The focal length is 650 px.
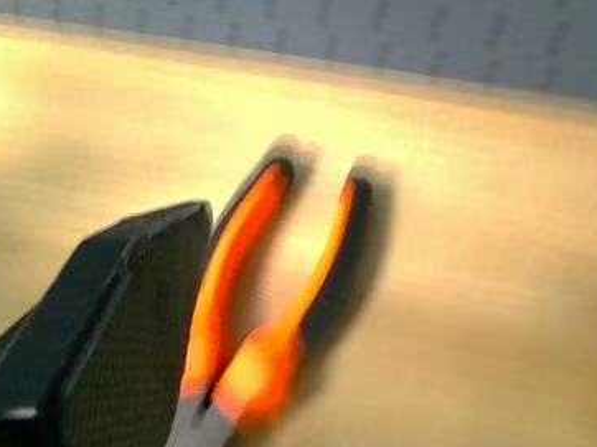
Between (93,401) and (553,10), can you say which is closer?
(93,401)

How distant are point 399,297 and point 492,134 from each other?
8.6 centimetres

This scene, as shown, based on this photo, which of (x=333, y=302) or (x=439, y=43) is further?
(x=439, y=43)

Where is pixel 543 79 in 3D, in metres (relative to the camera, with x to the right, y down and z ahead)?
(0.104, -0.061, 0.265)

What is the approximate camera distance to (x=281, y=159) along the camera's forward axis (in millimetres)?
259

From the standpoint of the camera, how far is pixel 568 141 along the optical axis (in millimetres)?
257

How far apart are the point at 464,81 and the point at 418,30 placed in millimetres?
33

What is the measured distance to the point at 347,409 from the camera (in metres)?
0.21

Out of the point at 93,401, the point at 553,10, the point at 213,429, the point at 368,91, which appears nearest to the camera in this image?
the point at 93,401

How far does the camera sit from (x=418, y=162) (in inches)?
10.30

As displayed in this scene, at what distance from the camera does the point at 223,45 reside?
31.2cm

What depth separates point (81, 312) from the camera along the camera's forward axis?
6.8 centimetres

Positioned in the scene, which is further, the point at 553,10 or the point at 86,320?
the point at 553,10

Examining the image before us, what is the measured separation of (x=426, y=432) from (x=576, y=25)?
0.529 feet

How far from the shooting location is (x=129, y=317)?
0.238 ft

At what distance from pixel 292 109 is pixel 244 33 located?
0.147 feet

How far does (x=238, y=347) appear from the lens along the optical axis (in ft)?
0.73

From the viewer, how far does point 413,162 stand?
262mm

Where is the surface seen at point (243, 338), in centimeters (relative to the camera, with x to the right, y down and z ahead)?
(-1.8, 3.9, 22.5)

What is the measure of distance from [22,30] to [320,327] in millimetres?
251

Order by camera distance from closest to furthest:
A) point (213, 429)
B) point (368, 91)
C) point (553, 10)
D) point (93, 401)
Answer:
1. point (93, 401)
2. point (213, 429)
3. point (553, 10)
4. point (368, 91)

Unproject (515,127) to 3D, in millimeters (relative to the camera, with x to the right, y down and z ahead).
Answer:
(92, -40, 265)

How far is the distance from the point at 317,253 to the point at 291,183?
0.105 feet
